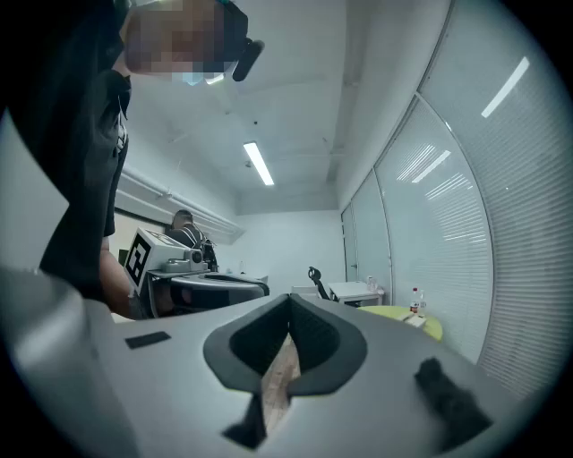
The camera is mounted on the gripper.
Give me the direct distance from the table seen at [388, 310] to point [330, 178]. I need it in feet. 11.7
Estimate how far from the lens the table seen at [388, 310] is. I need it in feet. 3.0
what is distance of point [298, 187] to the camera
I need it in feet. 13.0
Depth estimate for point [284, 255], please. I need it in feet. 11.6
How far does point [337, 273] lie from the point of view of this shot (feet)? 10.6
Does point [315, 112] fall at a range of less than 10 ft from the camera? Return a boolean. true
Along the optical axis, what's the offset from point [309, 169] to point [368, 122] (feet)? -6.2
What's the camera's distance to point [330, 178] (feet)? 12.2
